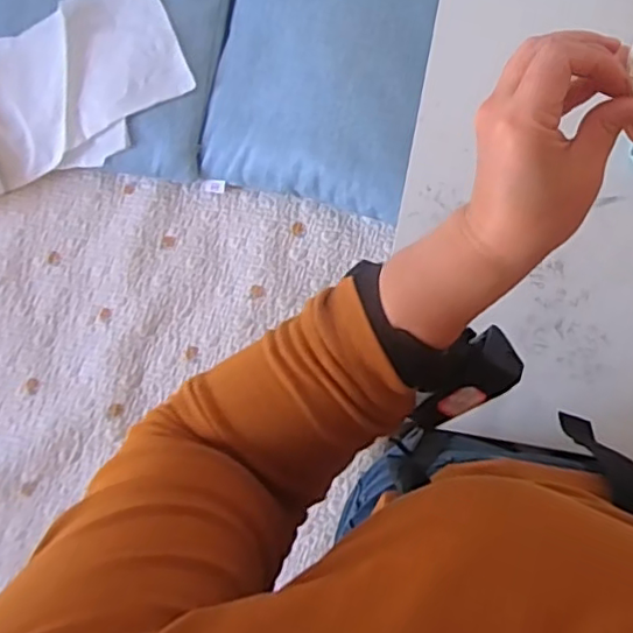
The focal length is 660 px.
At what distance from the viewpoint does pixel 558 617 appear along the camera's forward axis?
0.868 feet

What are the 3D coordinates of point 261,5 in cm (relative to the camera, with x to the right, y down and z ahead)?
(-7.9, -42.8, 87.8)

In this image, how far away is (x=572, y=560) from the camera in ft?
0.943

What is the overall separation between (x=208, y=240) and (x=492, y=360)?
65.6cm

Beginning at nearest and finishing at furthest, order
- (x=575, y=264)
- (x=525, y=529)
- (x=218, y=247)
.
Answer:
(x=525, y=529)
(x=575, y=264)
(x=218, y=247)

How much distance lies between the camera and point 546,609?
267mm

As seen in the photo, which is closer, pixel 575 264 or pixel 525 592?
pixel 525 592

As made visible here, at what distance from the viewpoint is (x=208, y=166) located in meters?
0.932

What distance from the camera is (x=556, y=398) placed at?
0.647m

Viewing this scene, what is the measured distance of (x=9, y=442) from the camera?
1.033m

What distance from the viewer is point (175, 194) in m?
0.980

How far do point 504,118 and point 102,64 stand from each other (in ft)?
2.636

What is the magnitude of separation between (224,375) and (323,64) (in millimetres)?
563

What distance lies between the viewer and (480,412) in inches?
25.89

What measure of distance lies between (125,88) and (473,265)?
29.53 inches

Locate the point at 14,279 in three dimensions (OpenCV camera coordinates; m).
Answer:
(-0.402, -0.068, 1.046)

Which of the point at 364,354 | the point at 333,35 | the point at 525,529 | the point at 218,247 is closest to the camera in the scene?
the point at 525,529

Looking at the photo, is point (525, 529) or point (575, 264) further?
point (575, 264)

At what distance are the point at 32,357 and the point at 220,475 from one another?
2.467ft

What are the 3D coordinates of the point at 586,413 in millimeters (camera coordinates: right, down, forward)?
(264, 94, 639)

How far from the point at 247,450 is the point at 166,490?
41mm

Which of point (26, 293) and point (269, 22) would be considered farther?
point (26, 293)

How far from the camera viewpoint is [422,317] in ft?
1.126
